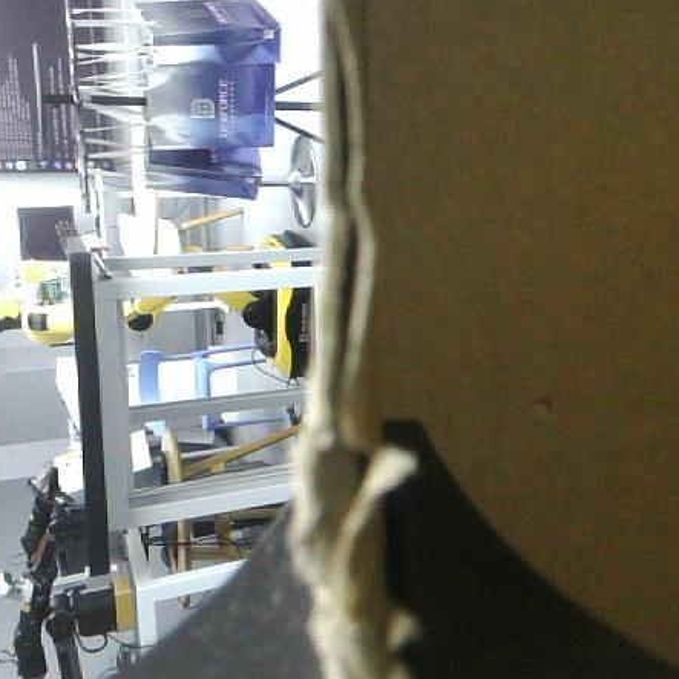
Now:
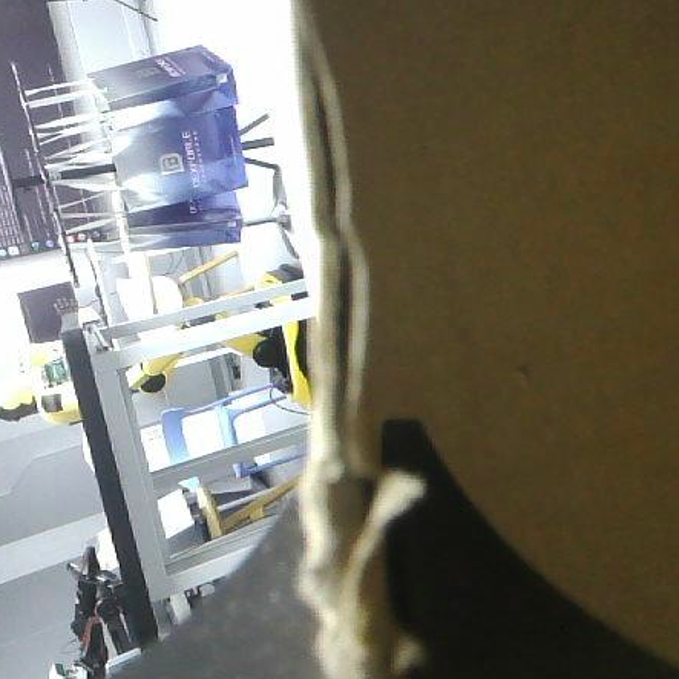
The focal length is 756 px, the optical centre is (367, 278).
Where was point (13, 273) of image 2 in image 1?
[16, 187]
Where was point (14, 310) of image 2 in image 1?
[11, 224]
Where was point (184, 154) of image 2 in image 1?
[217, 102]
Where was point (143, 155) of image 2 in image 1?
[177, 95]
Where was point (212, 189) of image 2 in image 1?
[238, 141]
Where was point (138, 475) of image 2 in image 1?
[118, 408]
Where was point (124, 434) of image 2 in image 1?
[112, 365]
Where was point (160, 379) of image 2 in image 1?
[147, 319]
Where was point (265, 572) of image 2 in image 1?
on the gripper
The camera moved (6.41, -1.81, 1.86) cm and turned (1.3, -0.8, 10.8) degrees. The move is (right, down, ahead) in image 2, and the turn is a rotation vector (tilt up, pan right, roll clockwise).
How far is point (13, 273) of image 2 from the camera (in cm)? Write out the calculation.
In image 1: (16, 187)
Lens distortion: small
With the camera's turn undone = (16, 187) rotated by (-1.3, 0.8, -10.8) degrees = (20, 271)
Disparity in x = 20 - 13 = 7 px, too small to triangulate
Depth ≈ 512.5 cm
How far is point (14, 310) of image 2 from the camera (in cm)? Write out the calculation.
In image 1: (11, 224)
Lens distortion: small
With the camera's turn undone = (11, 224) rotated by (-1.3, 0.8, -10.8) degrees = (22, 308)
Disparity in x = 22 - 14 = 8 px, too small to triangulate
Depth ≈ 513.9 cm
